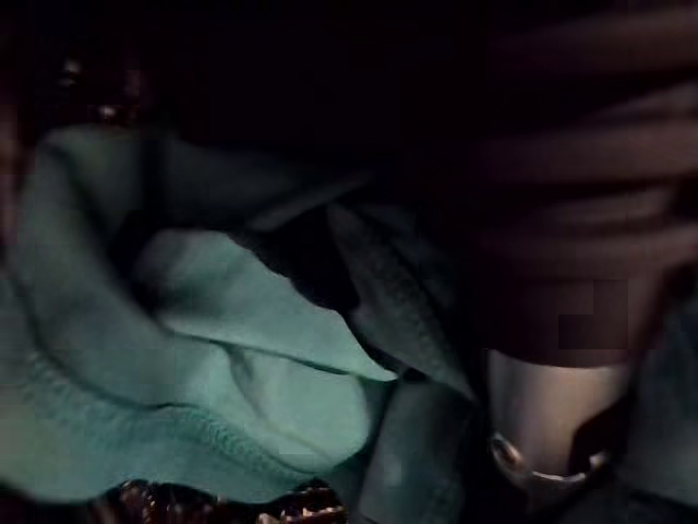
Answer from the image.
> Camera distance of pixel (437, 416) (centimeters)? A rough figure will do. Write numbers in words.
eight centimetres
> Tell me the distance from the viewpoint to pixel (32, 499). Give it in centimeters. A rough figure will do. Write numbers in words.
six centimetres
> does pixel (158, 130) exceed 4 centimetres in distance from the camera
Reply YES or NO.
YES
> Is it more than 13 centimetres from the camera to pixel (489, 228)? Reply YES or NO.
NO
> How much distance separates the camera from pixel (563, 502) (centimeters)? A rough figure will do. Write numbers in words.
eight centimetres
